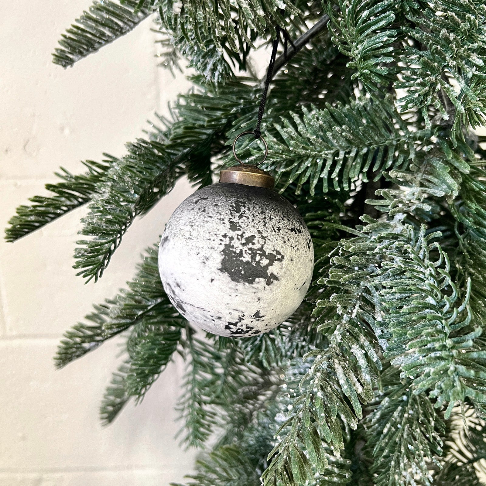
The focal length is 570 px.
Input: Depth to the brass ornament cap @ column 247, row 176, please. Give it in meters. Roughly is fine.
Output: About 0.29 meters from the camera.
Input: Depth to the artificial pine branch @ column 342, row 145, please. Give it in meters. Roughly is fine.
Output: About 0.29 meters from the camera.
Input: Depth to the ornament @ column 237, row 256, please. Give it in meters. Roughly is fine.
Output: About 0.27 meters from the camera.
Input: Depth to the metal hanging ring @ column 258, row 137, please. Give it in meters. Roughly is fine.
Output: About 0.30 meters from the camera.
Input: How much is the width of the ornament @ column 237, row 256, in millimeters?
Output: 75 millimeters, roughly.
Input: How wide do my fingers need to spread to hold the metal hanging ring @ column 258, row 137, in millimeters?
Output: Roughly 19 millimeters.
